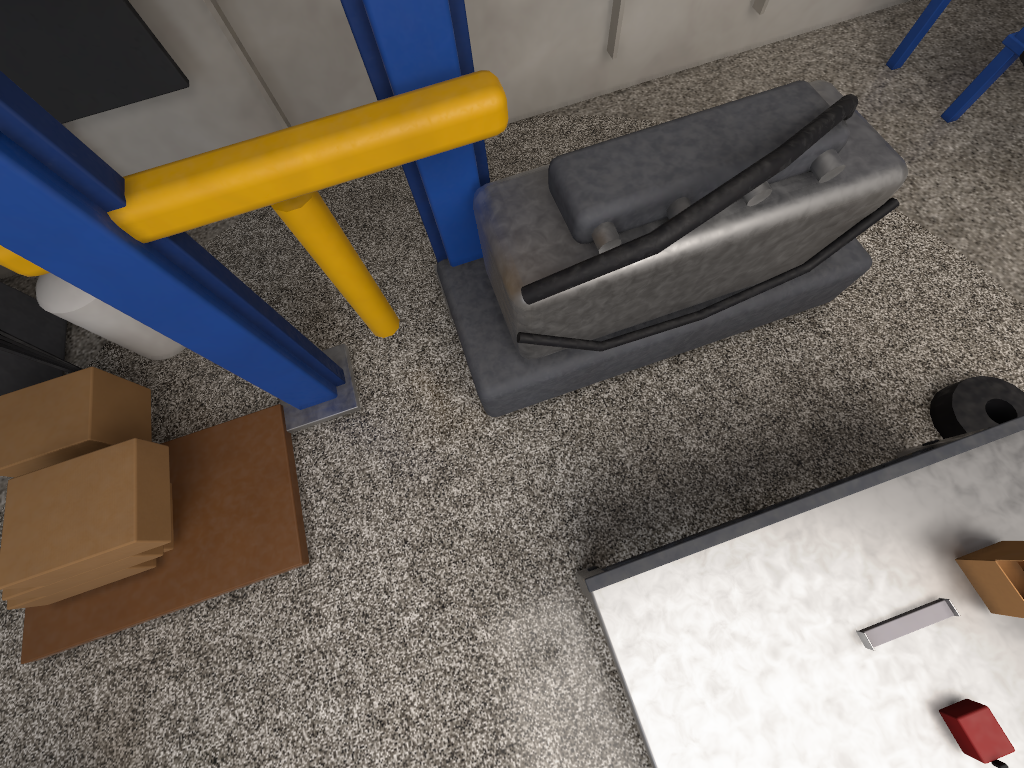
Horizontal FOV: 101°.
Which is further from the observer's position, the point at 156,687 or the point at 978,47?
the point at 978,47

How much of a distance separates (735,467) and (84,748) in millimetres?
3399

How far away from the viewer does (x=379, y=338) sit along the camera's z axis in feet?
8.566

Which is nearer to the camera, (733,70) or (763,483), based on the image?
(763,483)

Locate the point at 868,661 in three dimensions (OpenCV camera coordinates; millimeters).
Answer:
(992, 772, 1167)

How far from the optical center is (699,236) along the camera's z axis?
159.9cm

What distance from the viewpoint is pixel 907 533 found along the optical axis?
1.273m

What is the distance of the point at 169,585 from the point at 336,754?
1.155 metres

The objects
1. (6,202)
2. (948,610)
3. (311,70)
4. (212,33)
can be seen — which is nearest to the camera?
(6,202)

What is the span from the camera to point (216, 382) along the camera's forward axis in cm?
257.8

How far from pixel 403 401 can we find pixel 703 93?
3.188 m

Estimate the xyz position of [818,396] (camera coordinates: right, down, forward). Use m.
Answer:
(1.678, 0.068, 2.297)

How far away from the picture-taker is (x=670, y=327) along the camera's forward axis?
1.907 metres

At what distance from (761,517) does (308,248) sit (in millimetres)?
1801

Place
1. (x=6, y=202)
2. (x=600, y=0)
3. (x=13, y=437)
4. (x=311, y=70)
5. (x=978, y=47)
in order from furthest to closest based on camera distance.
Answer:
(x=978, y=47)
(x=600, y=0)
(x=311, y=70)
(x=13, y=437)
(x=6, y=202)

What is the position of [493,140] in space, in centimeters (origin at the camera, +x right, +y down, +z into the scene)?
(-13.9, -182.8, 314.9)

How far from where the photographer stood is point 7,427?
6.533 feet

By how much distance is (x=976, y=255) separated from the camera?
2537 mm

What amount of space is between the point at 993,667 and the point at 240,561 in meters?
2.856

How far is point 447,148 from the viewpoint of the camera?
131.1 centimetres

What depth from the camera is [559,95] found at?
3132mm

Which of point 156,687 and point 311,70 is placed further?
point 311,70

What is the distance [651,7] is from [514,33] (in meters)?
0.963
